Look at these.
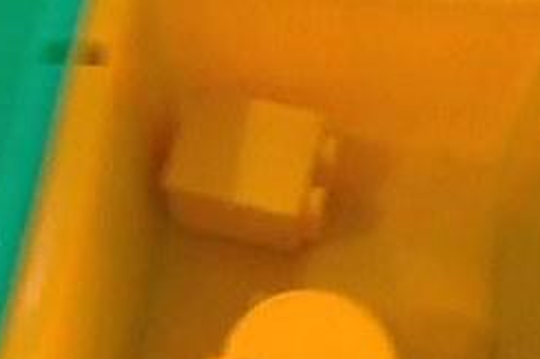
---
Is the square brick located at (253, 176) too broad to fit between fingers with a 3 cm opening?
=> Yes
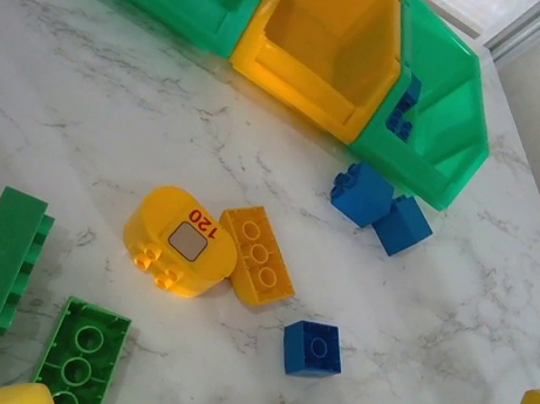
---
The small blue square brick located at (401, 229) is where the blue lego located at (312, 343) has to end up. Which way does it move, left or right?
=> Right
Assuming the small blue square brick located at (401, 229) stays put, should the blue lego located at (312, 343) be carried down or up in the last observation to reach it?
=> Up
